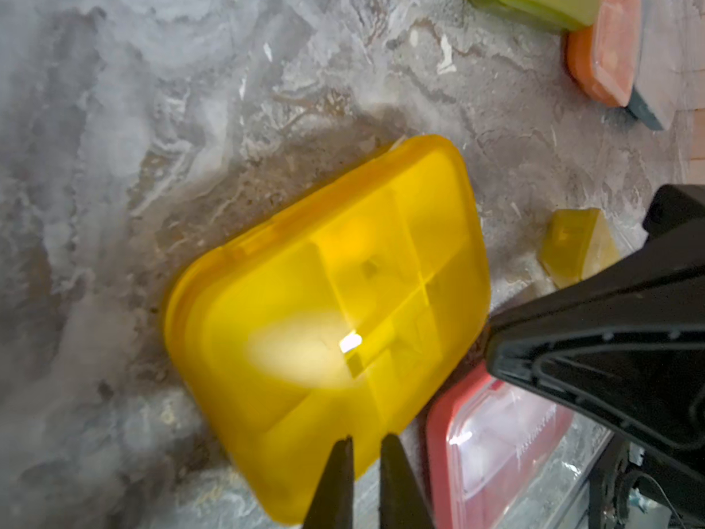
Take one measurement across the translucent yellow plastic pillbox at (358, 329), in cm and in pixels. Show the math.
Real size ≈ 7.3 cm
Edges: (287, 208), (411, 419)
Size in pixels = √((411 - 287)² + (419 - 208)²) = 245 px
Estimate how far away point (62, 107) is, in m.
0.073
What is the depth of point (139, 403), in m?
0.085
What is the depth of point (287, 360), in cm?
9.0
